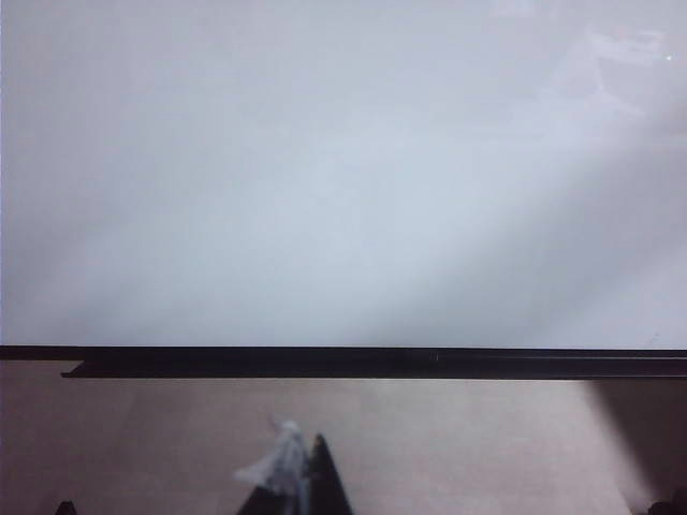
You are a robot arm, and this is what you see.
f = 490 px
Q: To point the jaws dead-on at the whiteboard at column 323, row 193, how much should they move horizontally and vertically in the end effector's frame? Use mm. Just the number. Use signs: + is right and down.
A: [-17, 66]
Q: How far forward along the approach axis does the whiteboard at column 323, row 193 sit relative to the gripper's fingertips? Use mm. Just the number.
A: 307
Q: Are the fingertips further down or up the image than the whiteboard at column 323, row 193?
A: down
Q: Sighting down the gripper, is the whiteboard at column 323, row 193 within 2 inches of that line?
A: no
